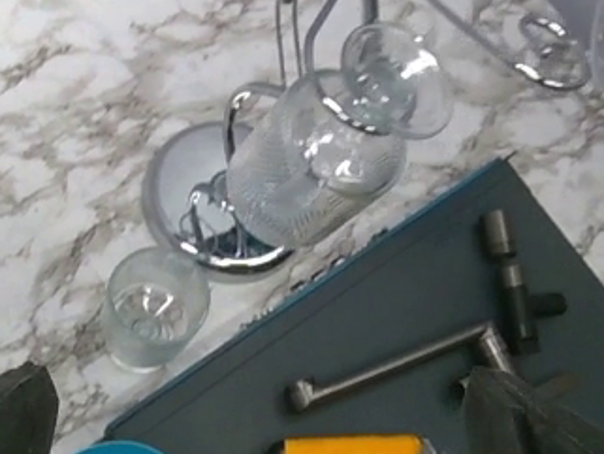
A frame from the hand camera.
depth at the surface at (330, 362) ... 576 mm
the surface at (392, 208) depth ... 708 mm
the surface at (305, 213) depth ... 363 mm
lens-to-surface at (128, 223) distance ... 618 mm
